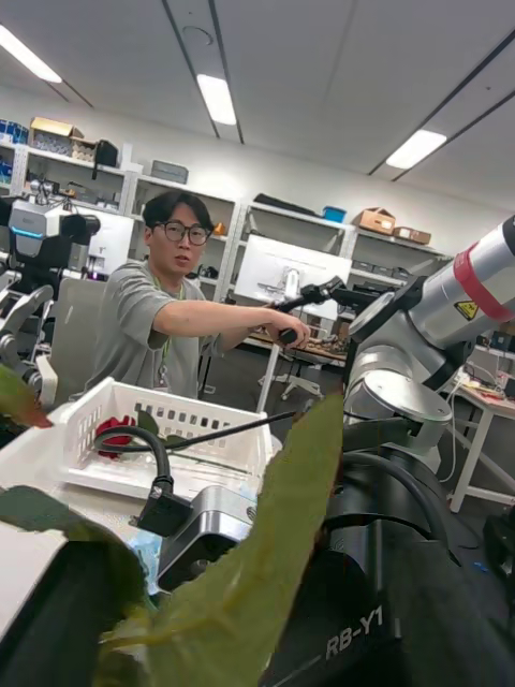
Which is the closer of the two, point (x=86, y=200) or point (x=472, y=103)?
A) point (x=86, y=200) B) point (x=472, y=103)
B) point (x=472, y=103)
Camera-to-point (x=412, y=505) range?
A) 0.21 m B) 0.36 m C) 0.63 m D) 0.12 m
A) 0.21 m
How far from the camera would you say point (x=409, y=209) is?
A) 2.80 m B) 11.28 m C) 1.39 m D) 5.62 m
D) 5.62 m
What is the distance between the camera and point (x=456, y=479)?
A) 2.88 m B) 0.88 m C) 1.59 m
A) 2.88 m
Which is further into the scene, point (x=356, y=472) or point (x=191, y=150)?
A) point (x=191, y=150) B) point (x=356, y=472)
A) point (x=191, y=150)
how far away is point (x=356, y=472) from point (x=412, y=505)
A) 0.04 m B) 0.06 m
A) 0.04 m
